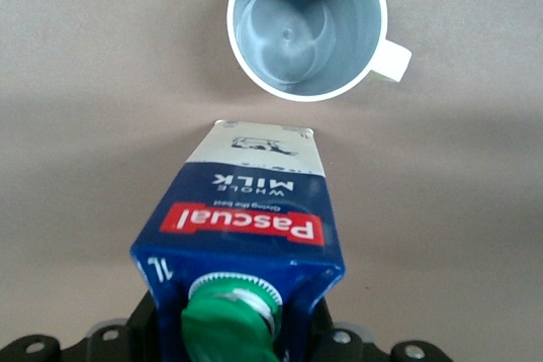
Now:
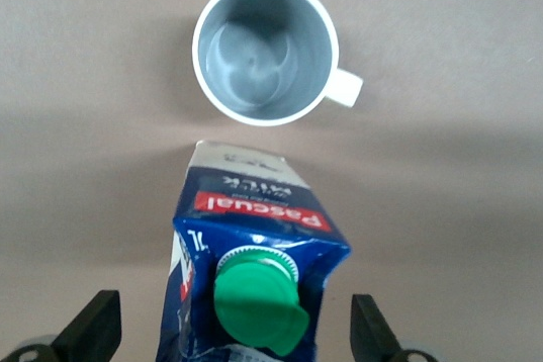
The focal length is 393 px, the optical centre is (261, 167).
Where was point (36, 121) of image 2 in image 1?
[61, 99]
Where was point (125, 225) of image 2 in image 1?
[152, 208]
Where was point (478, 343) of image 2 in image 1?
[520, 337]
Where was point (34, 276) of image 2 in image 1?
[61, 258]
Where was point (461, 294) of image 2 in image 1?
[503, 286]
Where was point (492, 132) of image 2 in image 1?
out of view
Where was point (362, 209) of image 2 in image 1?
[400, 194]
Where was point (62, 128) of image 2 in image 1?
[87, 106]
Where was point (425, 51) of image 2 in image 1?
[475, 22]
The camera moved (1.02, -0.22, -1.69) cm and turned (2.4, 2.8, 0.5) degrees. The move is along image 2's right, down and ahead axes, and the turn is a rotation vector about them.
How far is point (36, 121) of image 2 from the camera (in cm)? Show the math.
Match in image 1: (61, 99)
Lens distortion: small
Corrected for the turn = (61, 99) rotated by (-2.4, -2.8, -0.5) degrees = (37, 116)
Disparity in y = 116 - 121 = -5 px, too small to triangulate
Depth by eye ≈ 30.7 cm
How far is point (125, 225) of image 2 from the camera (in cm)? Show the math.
Match in image 1: (152, 208)
Lens distortion: small
Corrected for the turn = (152, 208) rotated by (-2.4, -2.8, -0.5) degrees = (131, 227)
Disparity in x = 131 - 125 = 6 px, too small to triangulate
Depth by eye ≈ 33.1 cm
